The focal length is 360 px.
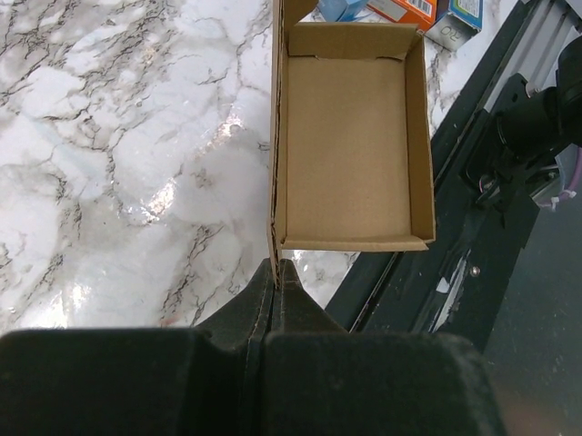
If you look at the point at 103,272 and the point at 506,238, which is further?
the point at 506,238

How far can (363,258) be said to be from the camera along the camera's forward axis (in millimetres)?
318

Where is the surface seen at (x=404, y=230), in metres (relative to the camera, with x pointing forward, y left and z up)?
(0.216, -0.067, -0.005)

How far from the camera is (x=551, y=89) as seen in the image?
1.206ft

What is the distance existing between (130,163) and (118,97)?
0.172ft

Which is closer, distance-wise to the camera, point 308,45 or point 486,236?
point 308,45

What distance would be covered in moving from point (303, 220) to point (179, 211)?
3.91 inches

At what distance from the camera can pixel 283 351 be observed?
32 millimetres

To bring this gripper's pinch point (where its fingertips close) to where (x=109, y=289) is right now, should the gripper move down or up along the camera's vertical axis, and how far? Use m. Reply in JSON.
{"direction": "down", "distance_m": 0.026}

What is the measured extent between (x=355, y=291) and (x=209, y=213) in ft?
0.46

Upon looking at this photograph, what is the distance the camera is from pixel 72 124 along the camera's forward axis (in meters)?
0.25

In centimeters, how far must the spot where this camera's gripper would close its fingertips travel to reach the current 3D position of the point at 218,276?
12.6

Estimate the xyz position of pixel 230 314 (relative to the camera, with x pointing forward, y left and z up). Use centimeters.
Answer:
(8.6, 1.5, -2.2)

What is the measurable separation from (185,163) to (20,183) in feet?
0.35

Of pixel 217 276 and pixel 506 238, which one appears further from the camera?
pixel 506 238

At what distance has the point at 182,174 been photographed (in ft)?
0.88

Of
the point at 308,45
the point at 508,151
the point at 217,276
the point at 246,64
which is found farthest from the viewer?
the point at 508,151

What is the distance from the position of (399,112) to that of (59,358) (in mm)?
233

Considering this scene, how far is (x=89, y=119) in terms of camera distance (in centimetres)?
25.2

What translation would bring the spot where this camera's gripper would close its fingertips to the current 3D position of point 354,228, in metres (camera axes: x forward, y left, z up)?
(0.069, -0.043, 0.015)

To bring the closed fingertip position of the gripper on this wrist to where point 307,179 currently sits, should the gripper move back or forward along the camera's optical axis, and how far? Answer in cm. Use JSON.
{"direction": "forward", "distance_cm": 7.4}

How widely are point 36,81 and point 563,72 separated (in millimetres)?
446

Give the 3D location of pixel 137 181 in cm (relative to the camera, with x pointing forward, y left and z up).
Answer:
(25.6, 11.2, 3.0)

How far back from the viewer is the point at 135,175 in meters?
0.26

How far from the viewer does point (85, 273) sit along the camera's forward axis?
0.23 m

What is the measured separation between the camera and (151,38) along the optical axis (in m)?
0.28

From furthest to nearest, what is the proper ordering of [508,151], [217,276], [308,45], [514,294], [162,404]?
[508,151] > [514,294] > [217,276] > [308,45] > [162,404]
